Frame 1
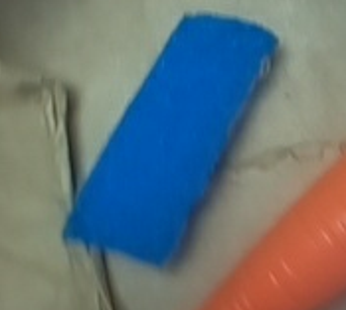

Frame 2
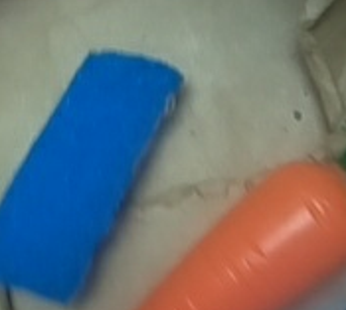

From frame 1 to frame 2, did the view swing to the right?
yes
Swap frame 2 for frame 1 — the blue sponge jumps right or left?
right
